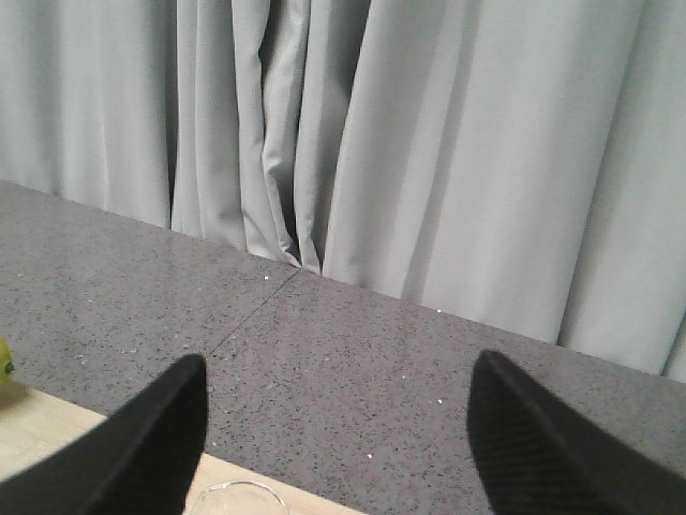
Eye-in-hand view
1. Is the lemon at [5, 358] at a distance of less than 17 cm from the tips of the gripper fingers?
no
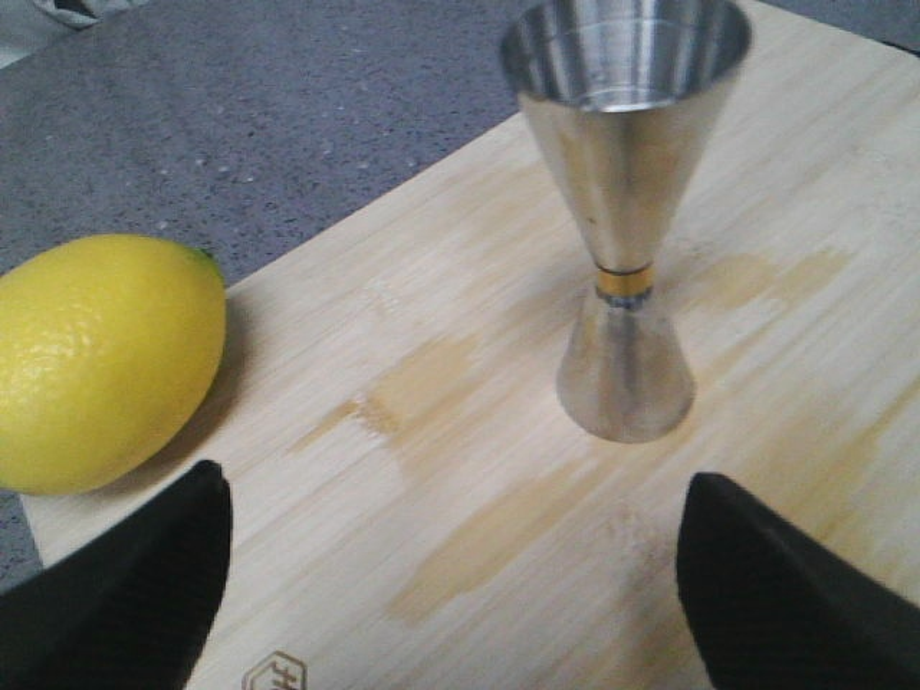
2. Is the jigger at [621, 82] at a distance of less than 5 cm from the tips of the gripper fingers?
no
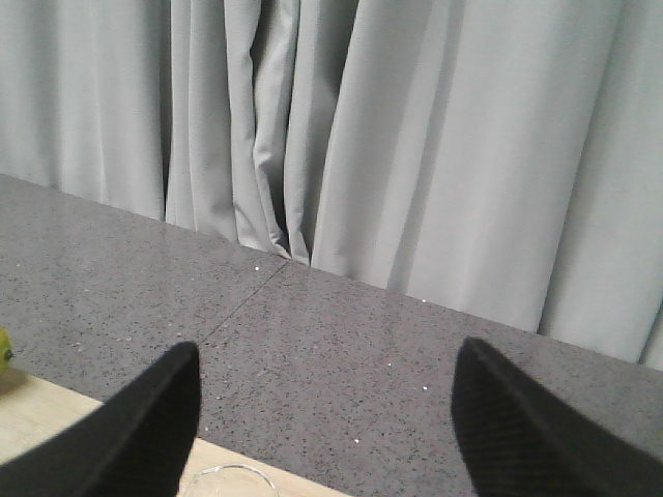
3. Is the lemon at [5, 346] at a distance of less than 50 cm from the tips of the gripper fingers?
yes
